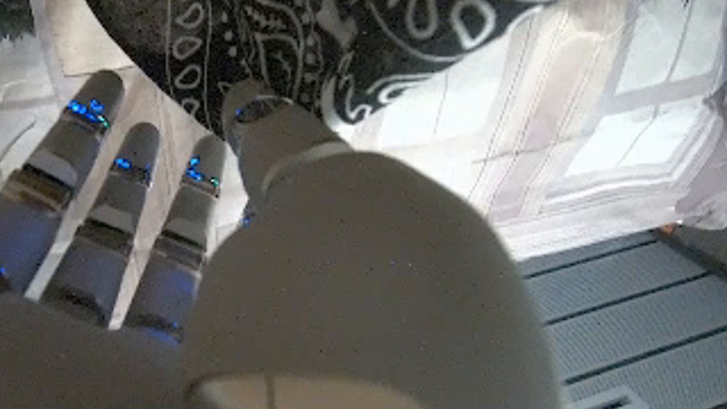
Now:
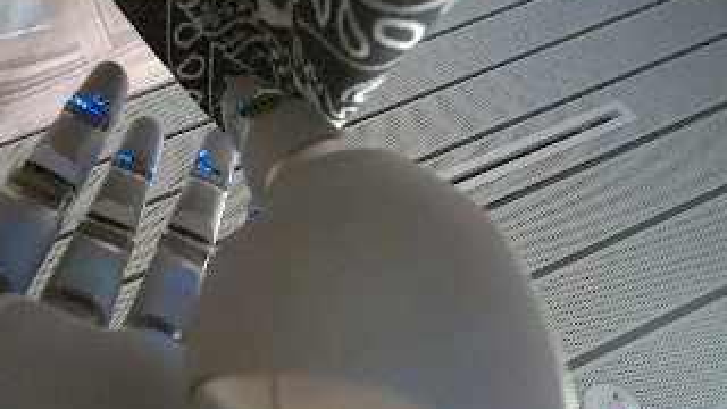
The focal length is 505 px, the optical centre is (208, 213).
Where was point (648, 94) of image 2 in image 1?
[656, 382]
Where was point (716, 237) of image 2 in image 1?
out of view
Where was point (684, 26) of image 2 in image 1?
[677, 317]
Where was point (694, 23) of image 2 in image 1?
[686, 316]
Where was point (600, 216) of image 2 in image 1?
out of view
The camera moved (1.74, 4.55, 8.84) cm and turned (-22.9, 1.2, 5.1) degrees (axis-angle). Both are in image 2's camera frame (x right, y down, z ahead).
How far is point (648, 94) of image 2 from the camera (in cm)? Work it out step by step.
In image 1: (656, 382)
Lens distortion: small, but non-square pixels can throw off triangulation
Depth by eye ≈ 148.6 cm
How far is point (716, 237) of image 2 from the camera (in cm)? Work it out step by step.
In image 1: out of view, so can't triangulate
Depth by eye ≈ 125.7 cm
